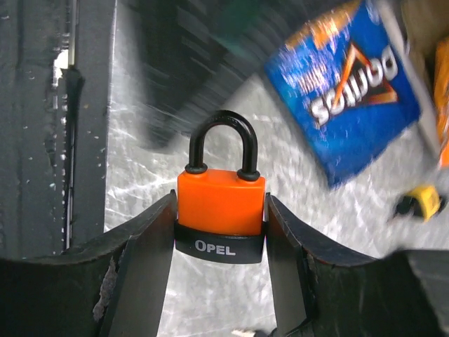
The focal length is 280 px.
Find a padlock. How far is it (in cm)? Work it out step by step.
Pixel: (219, 228)
Edges: (177, 186), (264, 187)
Apparent size = √((264 − 177)² + (187 − 186)²) = 87 px
Real size ≈ 4.1 cm
Depth = focal length × real size / apparent size = 280 × 4.1 / 87 = 13.2 cm
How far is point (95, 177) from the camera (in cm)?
30.5
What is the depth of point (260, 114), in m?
0.348
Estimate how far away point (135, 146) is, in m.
0.310
